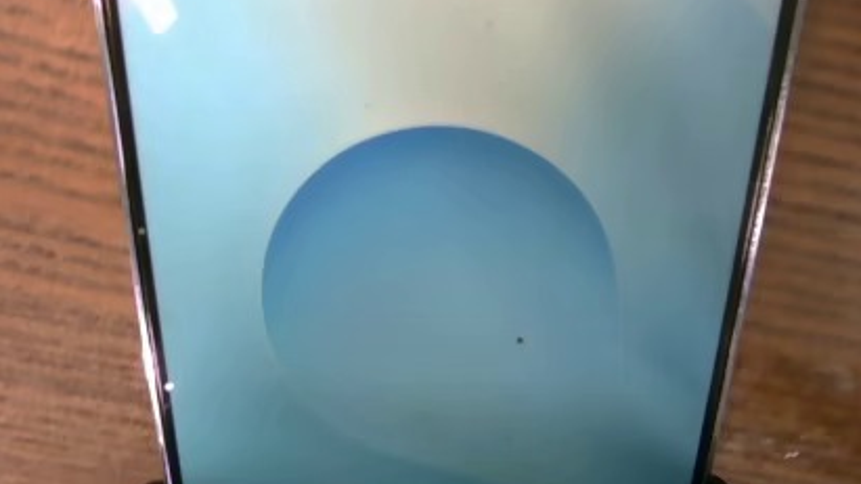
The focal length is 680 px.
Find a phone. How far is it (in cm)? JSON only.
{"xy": [447, 89], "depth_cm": 7.1}
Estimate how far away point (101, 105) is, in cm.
8.5
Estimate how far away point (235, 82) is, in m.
0.071
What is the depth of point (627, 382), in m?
0.082
